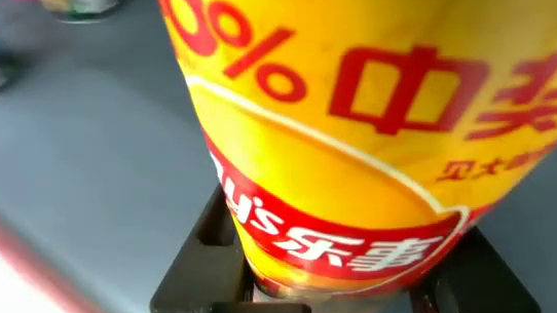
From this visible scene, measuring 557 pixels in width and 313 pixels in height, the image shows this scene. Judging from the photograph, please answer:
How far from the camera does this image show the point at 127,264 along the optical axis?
233mm

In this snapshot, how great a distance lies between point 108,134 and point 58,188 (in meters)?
0.06

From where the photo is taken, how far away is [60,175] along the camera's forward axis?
10.74 inches

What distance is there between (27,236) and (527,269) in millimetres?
346

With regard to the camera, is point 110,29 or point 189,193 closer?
point 189,193

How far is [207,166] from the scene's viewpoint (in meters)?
0.27

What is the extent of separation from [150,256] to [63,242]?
0.06 m

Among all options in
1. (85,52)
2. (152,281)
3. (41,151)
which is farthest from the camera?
(85,52)

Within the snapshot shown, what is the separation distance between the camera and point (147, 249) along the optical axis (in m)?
0.24

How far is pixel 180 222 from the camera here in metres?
0.25

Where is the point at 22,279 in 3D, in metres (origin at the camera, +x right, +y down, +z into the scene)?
(-0.170, 0.082, 0.235)

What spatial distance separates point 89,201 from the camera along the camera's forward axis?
0.851 feet

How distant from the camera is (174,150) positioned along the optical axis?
0.28m

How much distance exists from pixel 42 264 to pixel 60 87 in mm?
166

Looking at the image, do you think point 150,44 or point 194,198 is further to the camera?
point 150,44

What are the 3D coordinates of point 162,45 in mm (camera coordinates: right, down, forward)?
(-116, -112, 350)

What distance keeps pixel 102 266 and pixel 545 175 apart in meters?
0.33

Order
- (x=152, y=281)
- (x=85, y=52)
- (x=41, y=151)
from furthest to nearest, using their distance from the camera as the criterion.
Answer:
(x=85, y=52) > (x=41, y=151) > (x=152, y=281)

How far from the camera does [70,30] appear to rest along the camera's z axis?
36.5 cm

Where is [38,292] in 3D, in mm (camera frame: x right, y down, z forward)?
(-156, 90, 230)

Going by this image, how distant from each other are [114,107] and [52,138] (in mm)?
54

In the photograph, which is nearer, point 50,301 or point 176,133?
point 50,301

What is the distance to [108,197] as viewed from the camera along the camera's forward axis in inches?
10.29
